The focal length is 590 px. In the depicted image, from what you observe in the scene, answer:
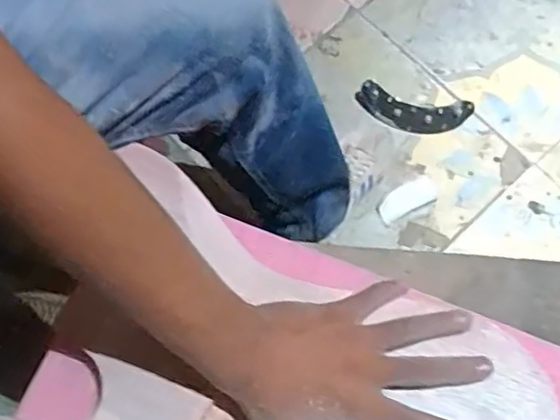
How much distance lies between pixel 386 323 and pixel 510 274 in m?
0.14

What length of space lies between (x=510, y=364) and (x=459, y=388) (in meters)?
0.04

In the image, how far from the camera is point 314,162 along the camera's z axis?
26.80 inches

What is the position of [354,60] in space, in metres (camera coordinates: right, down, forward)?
(0.129, -0.259, 1.021)

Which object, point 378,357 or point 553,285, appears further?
point 553,285

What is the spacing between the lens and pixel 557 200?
3.051 feet

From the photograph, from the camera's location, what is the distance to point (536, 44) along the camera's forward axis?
100.1cm

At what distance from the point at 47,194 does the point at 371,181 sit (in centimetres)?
67.6

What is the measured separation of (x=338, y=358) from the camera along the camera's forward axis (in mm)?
404

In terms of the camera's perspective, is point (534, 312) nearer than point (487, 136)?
Yes

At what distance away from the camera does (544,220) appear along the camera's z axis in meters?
0.92

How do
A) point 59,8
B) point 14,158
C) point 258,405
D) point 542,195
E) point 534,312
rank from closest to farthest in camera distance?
point 14,158, point 258,405, point 59,8, point 534,312, point 542,195

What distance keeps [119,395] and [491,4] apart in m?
0.91

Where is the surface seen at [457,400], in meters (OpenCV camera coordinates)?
(0.125, 0.135, 0.419)

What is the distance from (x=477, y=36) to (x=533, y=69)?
0.11m

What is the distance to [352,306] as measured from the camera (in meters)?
0.44

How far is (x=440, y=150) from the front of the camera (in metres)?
0.96

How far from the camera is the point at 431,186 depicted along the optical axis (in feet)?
3.10

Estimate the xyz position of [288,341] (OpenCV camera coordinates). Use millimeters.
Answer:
(5, 88, 399)

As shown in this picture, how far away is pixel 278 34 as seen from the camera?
531 mm

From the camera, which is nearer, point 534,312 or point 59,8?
point 59,8

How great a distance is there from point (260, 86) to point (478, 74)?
1.959 ft

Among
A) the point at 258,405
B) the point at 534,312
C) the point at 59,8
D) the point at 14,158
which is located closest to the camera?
the point at 14,158
